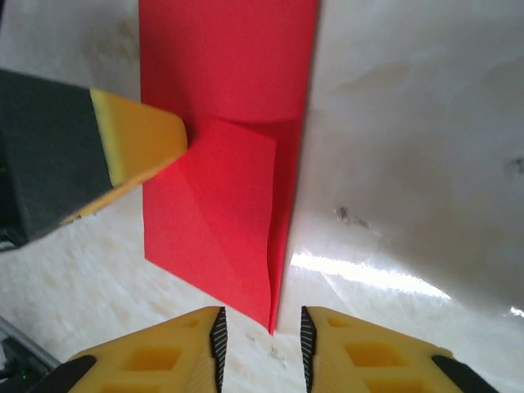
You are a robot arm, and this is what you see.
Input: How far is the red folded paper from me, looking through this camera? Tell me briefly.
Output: Estimated at 15.3 cm.
